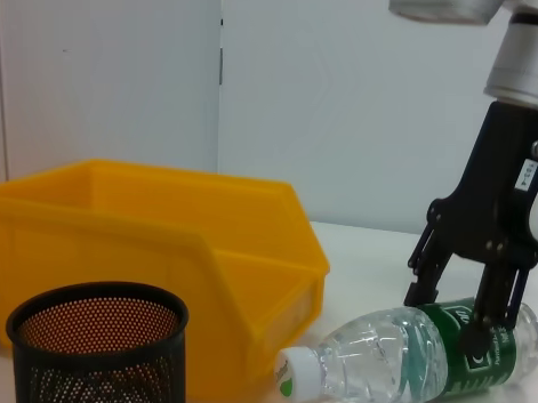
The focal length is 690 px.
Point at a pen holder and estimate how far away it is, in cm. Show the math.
Pixel: (97, 394)
Opposite edges: (15, 383), (185, 383)
Size in pixels = 185 − 15 = 170 px
Actual size ≈ 7.6 cm
Distance = focal length × actual size ÷ size in pixels = 690 × 7.6 ÷ 170 = 30.8 cm
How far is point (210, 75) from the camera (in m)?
0.822
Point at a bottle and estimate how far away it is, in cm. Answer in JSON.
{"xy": [374, 354], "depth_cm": 41.8}
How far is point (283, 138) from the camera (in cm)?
84.7
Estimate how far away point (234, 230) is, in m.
0.531
